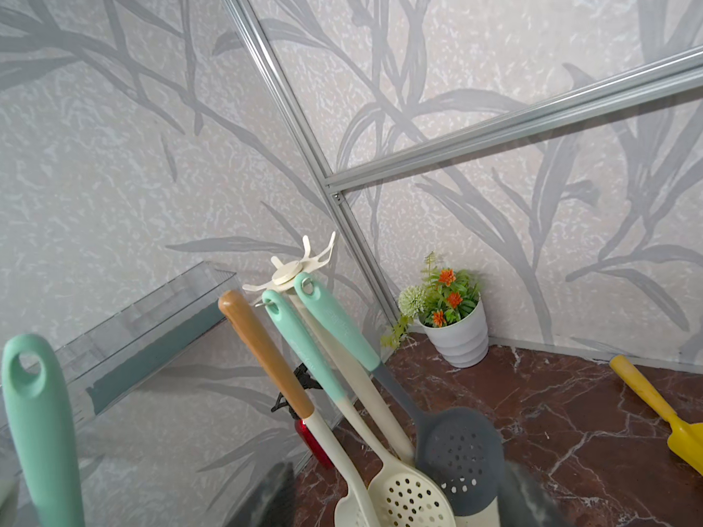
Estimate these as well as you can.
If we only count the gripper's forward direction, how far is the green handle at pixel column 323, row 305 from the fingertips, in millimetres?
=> That'd be 172 mm.
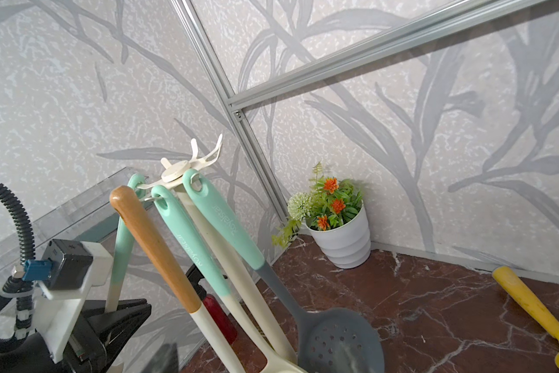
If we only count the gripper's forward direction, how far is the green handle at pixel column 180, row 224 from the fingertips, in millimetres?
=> That'd be 149 mm.
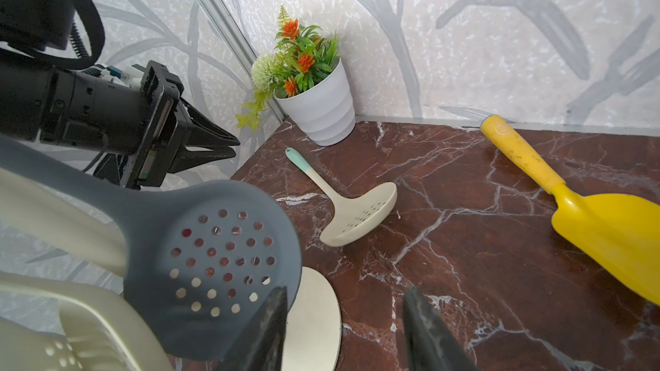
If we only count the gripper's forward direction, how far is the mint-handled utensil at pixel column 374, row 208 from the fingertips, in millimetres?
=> That'd be 164 mm.
